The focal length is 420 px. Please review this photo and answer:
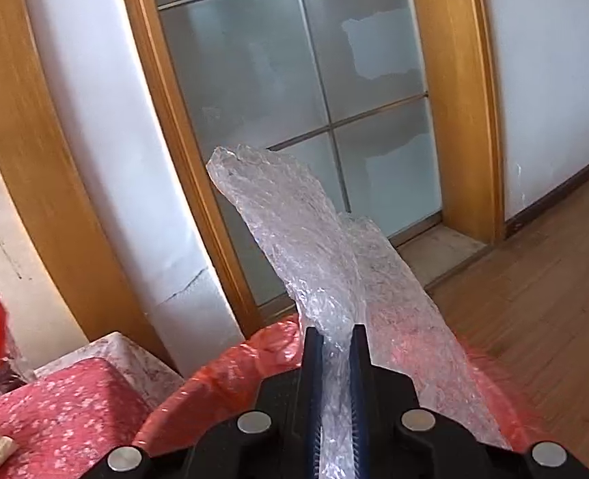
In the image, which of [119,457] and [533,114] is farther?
[533,114]

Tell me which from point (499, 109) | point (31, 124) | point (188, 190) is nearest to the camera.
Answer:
point (31, 124)

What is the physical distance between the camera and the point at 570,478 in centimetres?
5.3

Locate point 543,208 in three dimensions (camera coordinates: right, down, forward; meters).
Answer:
(1.070, -0.132, 1.592)

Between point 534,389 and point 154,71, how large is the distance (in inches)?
47.02

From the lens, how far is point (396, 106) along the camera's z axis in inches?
57.43

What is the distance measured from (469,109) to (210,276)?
101.4cm

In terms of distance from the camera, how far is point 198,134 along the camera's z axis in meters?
1.20

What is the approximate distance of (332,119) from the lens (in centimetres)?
137.3

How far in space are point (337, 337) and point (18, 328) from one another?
1.01 meters

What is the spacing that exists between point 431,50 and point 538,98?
0.47m

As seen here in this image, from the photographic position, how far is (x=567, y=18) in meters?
1.30

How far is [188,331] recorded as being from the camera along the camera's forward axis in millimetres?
1053

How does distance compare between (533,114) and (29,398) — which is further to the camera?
(533,114)

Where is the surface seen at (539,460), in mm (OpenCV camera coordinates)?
(43, 41, 59)

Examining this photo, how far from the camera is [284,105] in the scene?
1285mm

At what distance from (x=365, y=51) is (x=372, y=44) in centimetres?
3.9

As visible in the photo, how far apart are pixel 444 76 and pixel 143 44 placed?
104.2cm

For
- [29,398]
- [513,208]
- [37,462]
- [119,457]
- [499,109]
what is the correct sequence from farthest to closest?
[513,208]
[499,109]
[29,398]
[37,462]
[119,457]

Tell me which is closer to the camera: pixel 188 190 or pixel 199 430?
pixel 199 430

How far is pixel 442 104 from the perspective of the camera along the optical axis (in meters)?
1.43

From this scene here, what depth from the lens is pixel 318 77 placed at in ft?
4.25

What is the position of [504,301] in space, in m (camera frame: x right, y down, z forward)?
(0.684, 0.207, 1.252)
